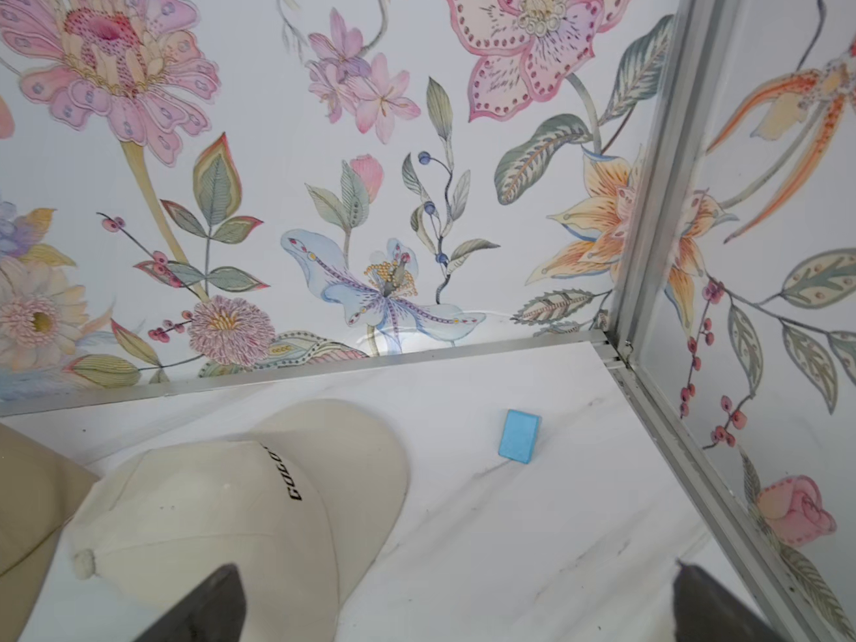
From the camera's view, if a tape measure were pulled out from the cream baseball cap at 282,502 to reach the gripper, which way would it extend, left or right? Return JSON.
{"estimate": "right"}
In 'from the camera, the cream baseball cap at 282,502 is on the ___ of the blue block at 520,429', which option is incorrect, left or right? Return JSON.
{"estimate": "right"}
